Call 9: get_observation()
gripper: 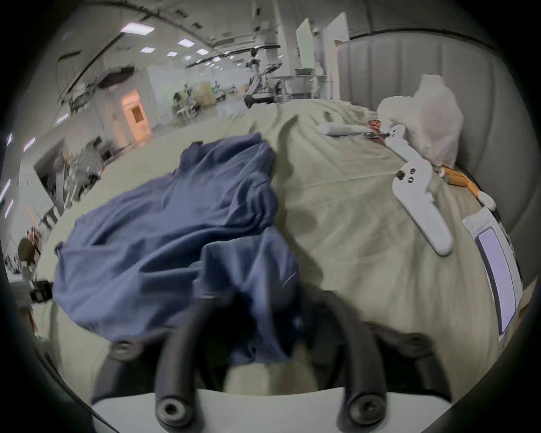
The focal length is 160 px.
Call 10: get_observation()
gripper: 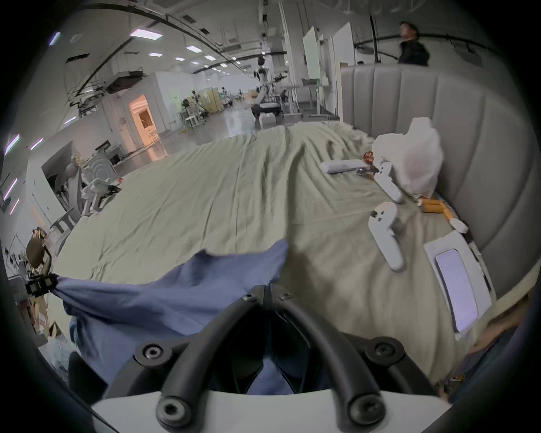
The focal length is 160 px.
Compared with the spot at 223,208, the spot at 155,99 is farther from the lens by 3798 millimeters.
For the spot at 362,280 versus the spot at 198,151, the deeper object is the spot at 198,151.
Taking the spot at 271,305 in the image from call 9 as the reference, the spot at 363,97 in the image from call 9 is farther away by 381 millimeters.
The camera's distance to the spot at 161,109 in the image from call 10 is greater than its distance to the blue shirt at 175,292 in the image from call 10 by 4363 millimeters.
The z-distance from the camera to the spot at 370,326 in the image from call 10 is 159 millimeters.
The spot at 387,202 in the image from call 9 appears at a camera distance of 161 millimeters.
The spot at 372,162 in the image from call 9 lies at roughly 222 millimeters from the camera.
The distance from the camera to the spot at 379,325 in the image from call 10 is 156 millimeters.
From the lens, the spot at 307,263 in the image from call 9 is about 128 millimeters away.
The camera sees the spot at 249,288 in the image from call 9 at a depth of 98 millimeters.
